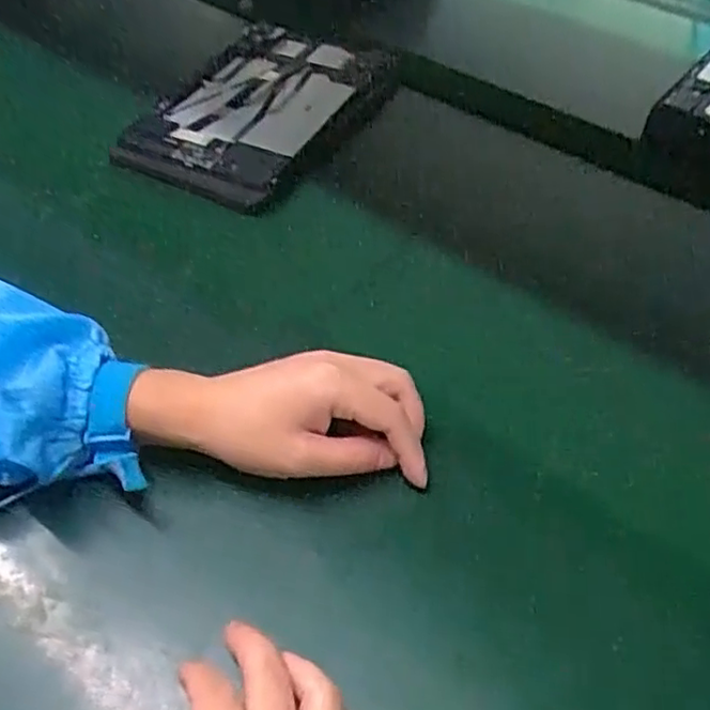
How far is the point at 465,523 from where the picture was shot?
410 millimetres

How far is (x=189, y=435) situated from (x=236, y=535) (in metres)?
0.066

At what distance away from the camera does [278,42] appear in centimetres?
70.2

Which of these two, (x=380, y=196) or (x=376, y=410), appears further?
(x=380, y=196)

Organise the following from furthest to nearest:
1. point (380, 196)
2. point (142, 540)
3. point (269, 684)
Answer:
1. point (380, 196)
2. point (142, 540)
3. point (269, 684)

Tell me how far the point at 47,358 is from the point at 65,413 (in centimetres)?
3.0

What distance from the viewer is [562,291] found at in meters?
0.666

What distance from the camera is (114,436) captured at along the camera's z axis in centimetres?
37.5

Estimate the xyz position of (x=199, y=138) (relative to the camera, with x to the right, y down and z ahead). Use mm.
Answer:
(-128, -178, 591)

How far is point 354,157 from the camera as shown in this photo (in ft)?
2.064

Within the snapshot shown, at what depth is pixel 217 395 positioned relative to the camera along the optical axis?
374 millimetres

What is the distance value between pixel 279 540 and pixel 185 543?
5.1cm

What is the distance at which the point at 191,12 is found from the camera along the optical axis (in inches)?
30.91

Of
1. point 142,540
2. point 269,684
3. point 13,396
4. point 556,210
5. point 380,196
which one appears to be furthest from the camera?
point 556,210

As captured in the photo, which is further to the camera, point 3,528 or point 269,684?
point 3,528

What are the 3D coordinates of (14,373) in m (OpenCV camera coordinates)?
(-0.167, 0.009, 0.352)

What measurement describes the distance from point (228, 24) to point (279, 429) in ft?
1.813

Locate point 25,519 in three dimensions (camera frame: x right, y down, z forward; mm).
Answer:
(-176, 87, 383)

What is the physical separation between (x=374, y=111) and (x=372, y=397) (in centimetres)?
37.9

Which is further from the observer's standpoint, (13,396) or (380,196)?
(380,196)

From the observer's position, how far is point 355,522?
0.404m

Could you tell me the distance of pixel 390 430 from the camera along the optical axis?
376 millimetres

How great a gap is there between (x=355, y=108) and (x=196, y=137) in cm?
15.0
